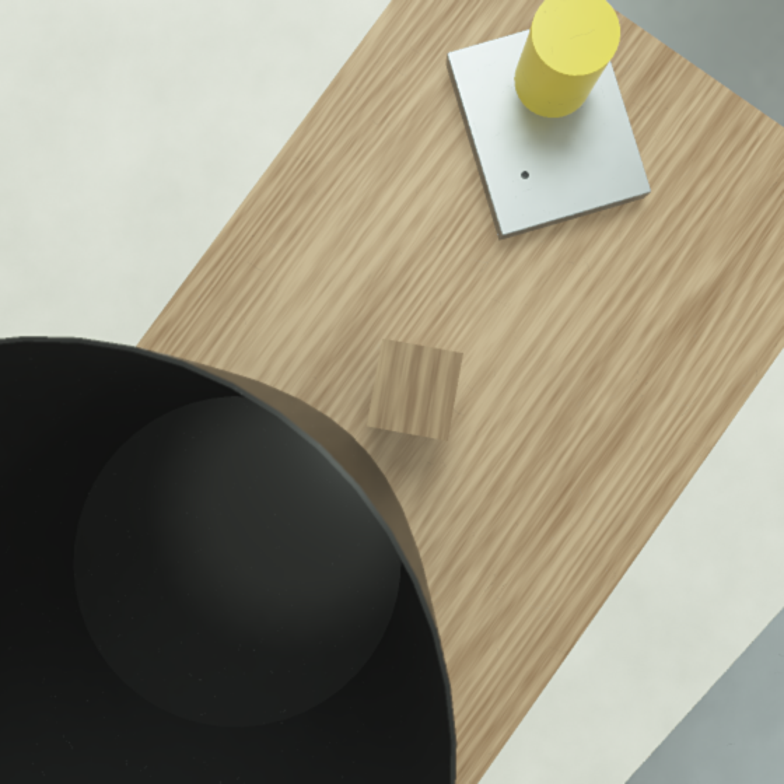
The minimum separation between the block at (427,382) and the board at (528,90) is 8cm.
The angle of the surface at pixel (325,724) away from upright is 7 degrees.
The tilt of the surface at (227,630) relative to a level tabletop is 0 degrees.
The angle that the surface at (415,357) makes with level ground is 0 degrees.
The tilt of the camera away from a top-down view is 2 degrees.
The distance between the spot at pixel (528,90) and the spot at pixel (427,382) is 19cm.
